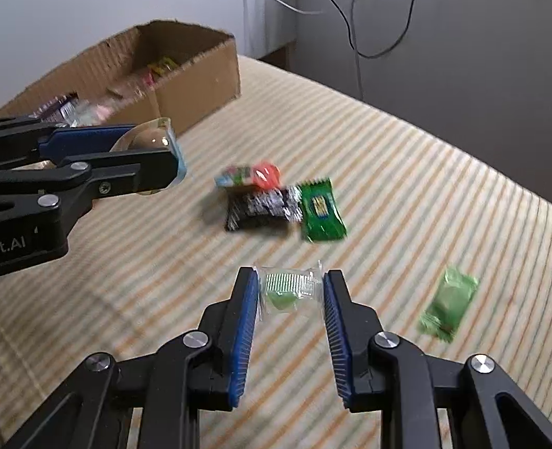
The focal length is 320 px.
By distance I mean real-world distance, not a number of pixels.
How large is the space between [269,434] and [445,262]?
0.489ft

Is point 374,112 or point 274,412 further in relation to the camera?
point 374,112

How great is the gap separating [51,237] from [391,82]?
654 mm

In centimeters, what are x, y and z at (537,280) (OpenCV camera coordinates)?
(18.4, 4.5, 17.2)

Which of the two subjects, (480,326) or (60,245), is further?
(480,326)

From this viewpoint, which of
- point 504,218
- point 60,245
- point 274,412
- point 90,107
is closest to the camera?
point 60,245

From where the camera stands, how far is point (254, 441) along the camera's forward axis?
0.454 feet

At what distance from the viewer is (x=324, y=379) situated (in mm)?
158

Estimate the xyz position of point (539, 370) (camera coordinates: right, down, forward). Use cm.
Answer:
(16.4, 9.8, 13.7)

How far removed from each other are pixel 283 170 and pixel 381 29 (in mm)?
466

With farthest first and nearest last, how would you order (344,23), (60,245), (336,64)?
(336,64) → (344,23) → (60,245)

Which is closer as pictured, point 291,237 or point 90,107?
point 291,237

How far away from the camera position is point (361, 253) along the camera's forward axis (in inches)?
7.91

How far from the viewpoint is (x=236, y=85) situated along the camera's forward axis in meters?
0.297

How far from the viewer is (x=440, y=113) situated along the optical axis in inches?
21.73

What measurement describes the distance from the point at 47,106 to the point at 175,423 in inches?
11.71

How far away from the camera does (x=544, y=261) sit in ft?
0.586

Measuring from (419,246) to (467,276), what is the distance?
1.55 inches

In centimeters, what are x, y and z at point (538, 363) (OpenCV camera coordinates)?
(16.4, 9.4, 14.0)

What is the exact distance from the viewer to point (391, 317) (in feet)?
0.573

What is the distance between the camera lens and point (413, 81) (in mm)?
547

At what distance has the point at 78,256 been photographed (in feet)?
0.666

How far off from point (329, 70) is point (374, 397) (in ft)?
2.353
